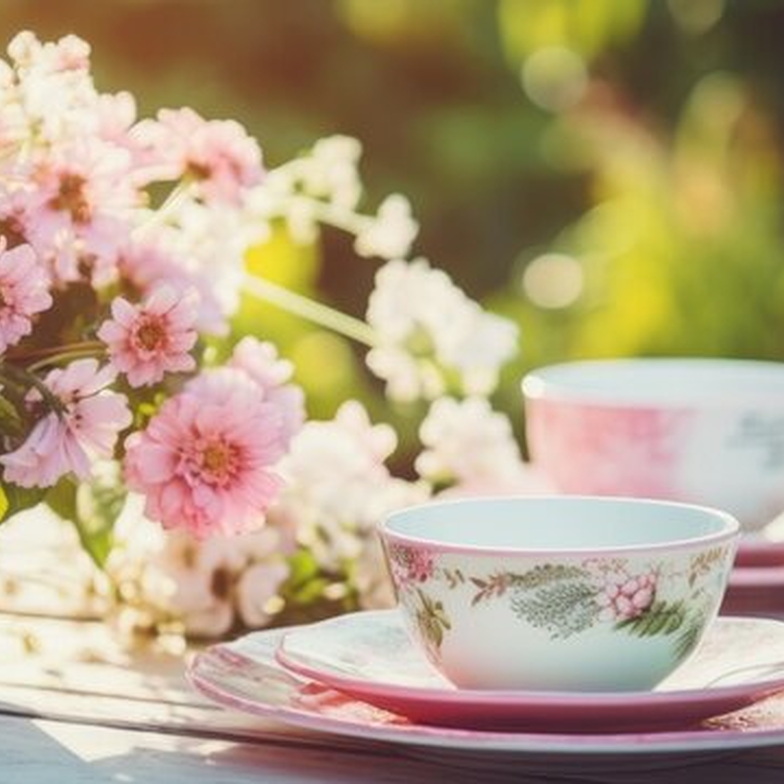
Question: How far does the camera sit from the floral teacup seen at column 560, row 589? Report lengths in m. Just the number.
Answer: 0.961

Question: How far does the camera sit from the teacup rim seen at column 567, row 552? Report lengths in m. Just the number.
Answer: 0.957

Question: How far does the camera sit from the point at column 38, row 386? Report lengths in m. Just the number.
Answer: 1.030

Question: How far does the camera sit from the point at column 149, row 434? Report lengths in m. Just the number.
Answer: 1.059

Question: How far does the camera sit from the stacked plate seen at column 573, row 728? Report lengths in m. Just the number.
Answer: 0.970

Question: How far does the camera sit from the point at column 647, row 464? Report lengths in m. Just the number.
Answer: 1.202

